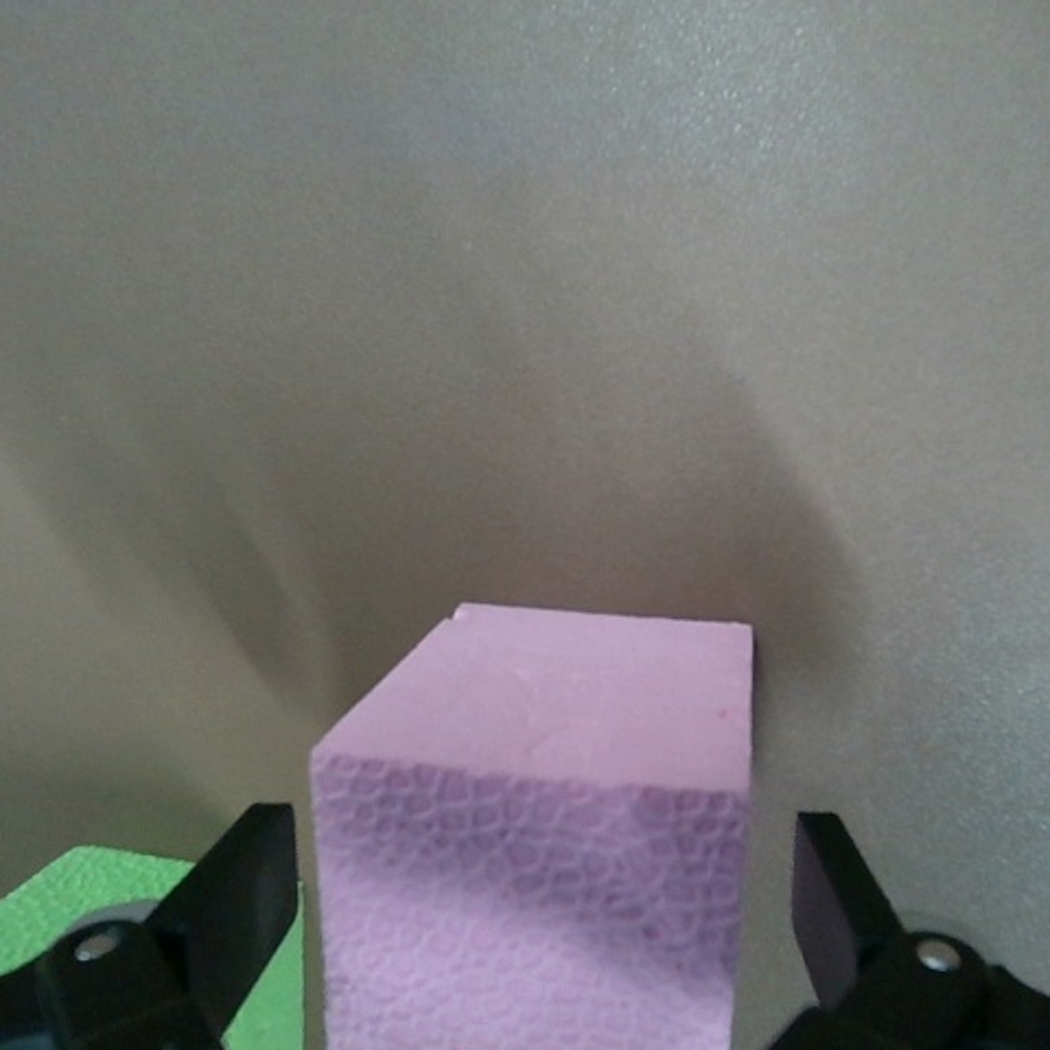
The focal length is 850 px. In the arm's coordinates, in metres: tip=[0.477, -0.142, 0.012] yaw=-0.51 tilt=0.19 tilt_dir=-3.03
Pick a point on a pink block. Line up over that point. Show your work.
Pink block: pixel (539, 843)
Spot straight below the gripper: (546, 854)
Offset right in the picture ~ 0.009 m
Offset up in the picture ~ 0.030 m
Picture right, in the arm's axes = (cos(yaw), sin(yaw)) = (cos(-0.51), sin(-0.51)) = (0.873, -0.488)
Picture up, in the arm's axes = (-sin(yaw), cos(yaw)) = (0.488, 0.873)
Move = offset right * picture right + offset up * picture up = 0.009 * (0.873, -0.488) + 0.030 * (0.488, 0.873) = (0.022, 0.022) m
Target = tip + move = (0.477, -0.142) + (0.022, 0.022) = (0.499, -0.120) m
Distance to move = sqrt(0.022**2 + 0.022**2) = 0.031 m
Lined up already (within 0.02 m)? 0.031 >= 0.02, so no
